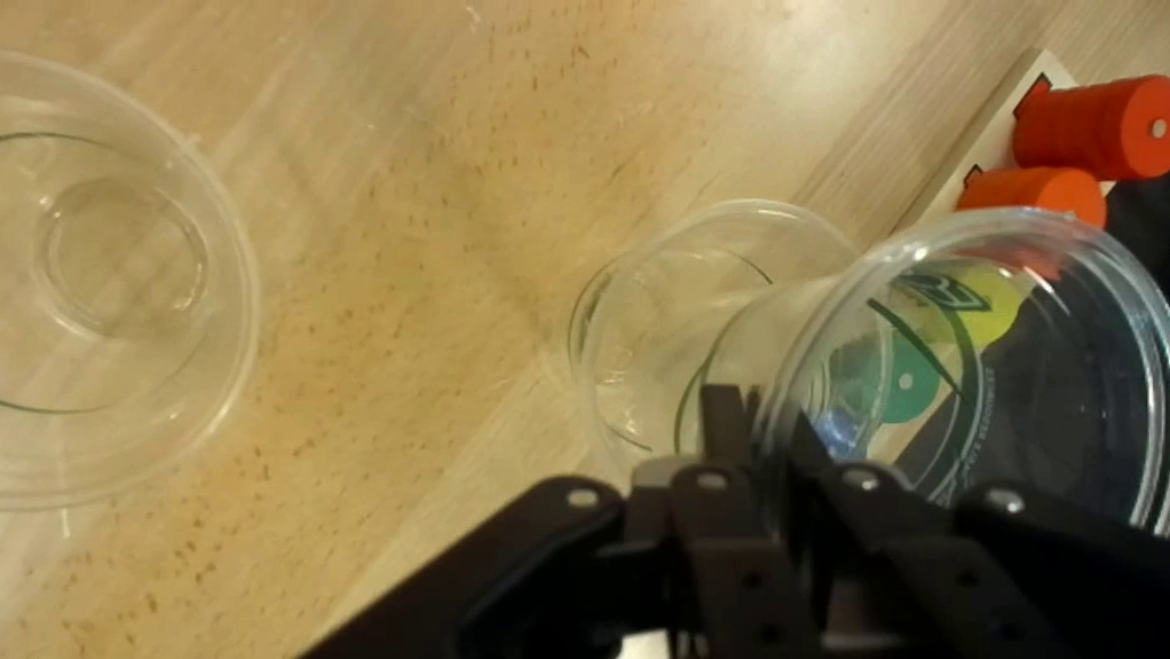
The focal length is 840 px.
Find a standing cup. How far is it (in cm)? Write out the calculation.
Pixel: (646, 345)
Endpoints: (589, 412), (785, 204)
Span in the image = √((785 - 589)² + (412 - 204)²) = 286 px
Actual span ≈ 11.2 cm
Distance = focal length × actual span / span in the image = 840 × 11.2 / 286 = 32.9 cm
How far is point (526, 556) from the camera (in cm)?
10.7
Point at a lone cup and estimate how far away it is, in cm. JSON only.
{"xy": [62, 281], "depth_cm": 26.5}
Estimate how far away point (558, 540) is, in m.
0.110
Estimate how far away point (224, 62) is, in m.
0.267
